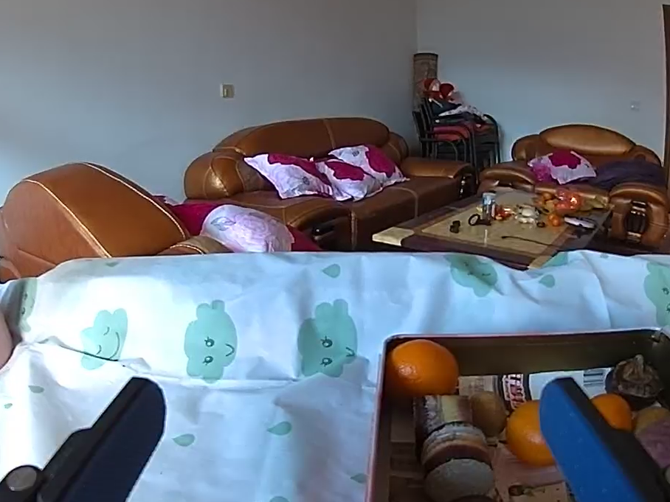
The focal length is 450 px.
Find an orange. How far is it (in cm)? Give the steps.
Position in the image: (422, 368)
Endpoints: (386, 367), (458, 367)
Apparent size = 458 − 386 = 72 px
Actual size ≈ 4.2 cm
Distance from the camera = focal length × actual size / apparent size = 450 × 4.2 / 72 = 26.2 cm
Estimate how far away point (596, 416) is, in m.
0.083
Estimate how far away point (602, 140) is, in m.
3.402
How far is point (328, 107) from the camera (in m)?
3.557
